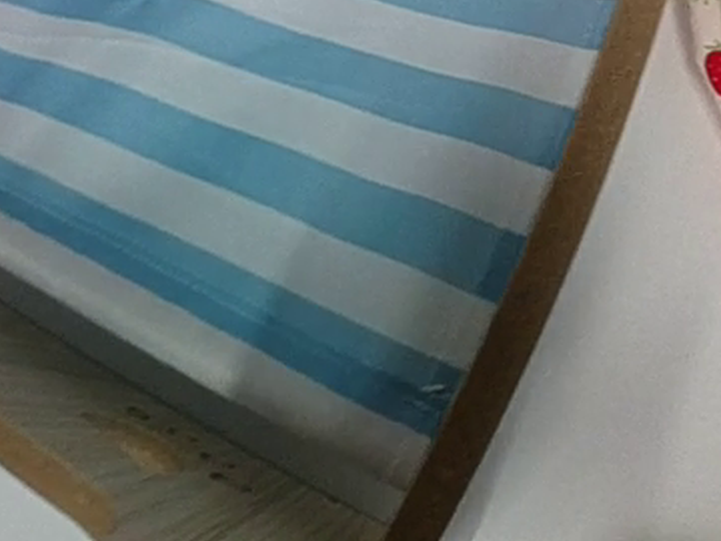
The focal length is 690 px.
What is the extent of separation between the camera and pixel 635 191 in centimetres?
25.0

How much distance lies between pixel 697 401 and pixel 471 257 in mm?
100

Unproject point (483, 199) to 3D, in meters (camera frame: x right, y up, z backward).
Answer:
(0.043, 0.025, -0.237)

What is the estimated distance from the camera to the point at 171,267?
0.25 m

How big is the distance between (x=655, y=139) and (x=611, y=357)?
88 millimetres

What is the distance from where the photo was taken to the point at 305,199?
245mm

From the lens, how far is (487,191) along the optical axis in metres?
0.24

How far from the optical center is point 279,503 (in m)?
0.20

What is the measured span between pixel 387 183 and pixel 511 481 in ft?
0.38

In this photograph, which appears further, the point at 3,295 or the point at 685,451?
the point at 3,295

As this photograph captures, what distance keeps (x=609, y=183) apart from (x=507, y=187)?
4.8cm

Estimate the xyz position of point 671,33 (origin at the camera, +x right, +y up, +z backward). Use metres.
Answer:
(0.134, 0.100, -0.262)

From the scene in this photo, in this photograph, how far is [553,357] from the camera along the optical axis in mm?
240

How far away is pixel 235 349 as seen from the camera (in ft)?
0.79

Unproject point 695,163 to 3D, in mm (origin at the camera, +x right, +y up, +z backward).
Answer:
(133, 42, -249)

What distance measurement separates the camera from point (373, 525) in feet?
0.74

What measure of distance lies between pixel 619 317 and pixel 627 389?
2.6 cm

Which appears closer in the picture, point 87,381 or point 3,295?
point 87,381

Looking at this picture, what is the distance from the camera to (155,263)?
9.77 inches

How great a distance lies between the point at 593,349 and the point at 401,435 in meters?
0.08
